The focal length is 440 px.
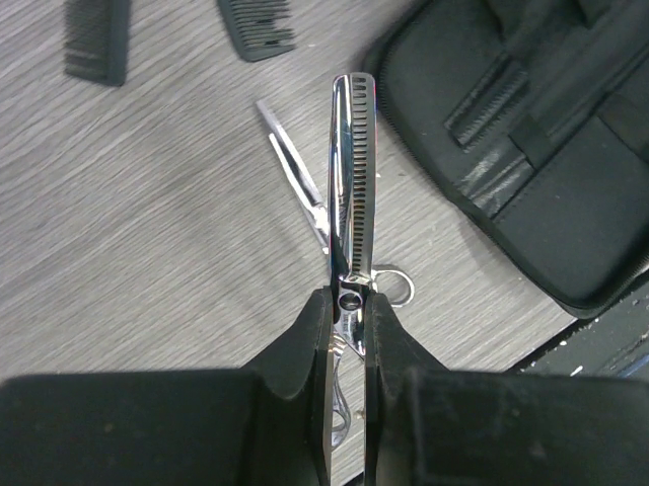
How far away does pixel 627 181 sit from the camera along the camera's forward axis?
10.16 inches

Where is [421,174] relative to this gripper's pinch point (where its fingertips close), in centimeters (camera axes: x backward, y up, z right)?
(-11.0, 6.0, 5.1)

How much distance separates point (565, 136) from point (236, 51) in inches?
7.74

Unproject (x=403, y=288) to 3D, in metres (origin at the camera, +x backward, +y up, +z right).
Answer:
(-0.274, -0.028, 0.050)

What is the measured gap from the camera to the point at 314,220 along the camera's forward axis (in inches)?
9.87

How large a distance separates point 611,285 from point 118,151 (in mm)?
292

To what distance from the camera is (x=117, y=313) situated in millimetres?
247

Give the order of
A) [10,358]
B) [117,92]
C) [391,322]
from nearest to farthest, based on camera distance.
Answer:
[391,322] < [117,92] < [10,358]

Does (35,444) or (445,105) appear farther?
(445,105)

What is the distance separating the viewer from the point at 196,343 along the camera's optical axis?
0.851 ft

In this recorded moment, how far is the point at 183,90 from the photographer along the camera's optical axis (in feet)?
0.74

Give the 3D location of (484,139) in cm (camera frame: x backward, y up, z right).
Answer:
(-25.1, 6.1, 9.4)

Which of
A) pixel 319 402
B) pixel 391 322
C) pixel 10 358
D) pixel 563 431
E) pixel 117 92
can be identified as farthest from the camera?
pixel 10 358

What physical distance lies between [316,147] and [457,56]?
0.298 ft

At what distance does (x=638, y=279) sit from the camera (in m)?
0.31

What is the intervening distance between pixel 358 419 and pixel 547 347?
148 mm

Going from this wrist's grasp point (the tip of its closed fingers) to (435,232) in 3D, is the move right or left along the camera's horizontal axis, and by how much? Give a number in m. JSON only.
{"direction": "right", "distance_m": 0.063}

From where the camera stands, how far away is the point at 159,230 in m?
0.24

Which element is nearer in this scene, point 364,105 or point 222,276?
point 364,105

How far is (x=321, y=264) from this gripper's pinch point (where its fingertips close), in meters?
0.11

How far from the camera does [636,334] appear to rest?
321 mm

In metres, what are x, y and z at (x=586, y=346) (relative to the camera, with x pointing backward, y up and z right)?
(-0.314, -0.078, 0.197)

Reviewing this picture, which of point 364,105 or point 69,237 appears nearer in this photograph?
point 364,105

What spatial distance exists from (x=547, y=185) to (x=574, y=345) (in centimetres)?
13.3

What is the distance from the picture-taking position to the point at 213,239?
0.25 meters

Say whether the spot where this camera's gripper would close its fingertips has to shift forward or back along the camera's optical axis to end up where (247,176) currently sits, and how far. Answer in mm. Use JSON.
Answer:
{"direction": "forward", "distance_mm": 92}

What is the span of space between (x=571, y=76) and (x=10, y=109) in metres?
0.30
